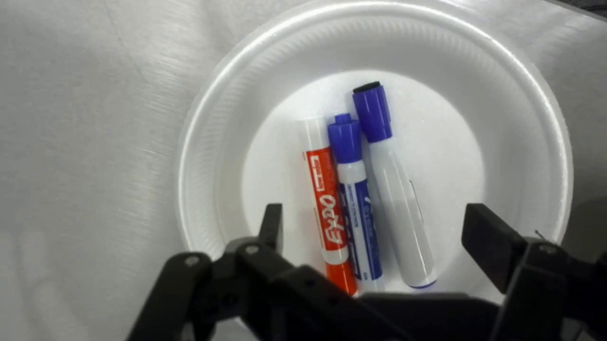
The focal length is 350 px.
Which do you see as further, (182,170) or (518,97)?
(182,170)

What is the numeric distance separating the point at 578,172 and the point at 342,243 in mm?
152

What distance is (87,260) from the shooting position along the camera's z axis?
0.251 m

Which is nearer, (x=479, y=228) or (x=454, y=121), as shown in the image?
(x=479, y=228)

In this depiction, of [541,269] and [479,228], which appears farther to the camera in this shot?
[479,228]

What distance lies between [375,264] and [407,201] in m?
0.044

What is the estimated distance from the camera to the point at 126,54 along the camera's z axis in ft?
0.700

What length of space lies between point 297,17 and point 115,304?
0.238 meters

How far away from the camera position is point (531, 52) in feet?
0.655

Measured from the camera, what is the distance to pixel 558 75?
0.662ft

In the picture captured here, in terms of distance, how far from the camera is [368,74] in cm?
20.4

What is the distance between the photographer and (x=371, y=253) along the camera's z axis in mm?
212

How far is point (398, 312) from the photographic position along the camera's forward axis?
90 millimetres

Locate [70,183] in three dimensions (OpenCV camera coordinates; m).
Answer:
(-0.159, 0.008, 0.237)

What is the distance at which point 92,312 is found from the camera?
0.262m

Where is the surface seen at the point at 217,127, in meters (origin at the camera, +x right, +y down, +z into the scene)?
(-0.051, -0.026, 0.204)

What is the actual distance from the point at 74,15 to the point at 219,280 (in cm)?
19.7

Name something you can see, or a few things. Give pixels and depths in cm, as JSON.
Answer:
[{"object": "blue-purple cap", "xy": [373, 114], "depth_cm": 19.6}, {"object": "white plate", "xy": [204, 141], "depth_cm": 20.5}]
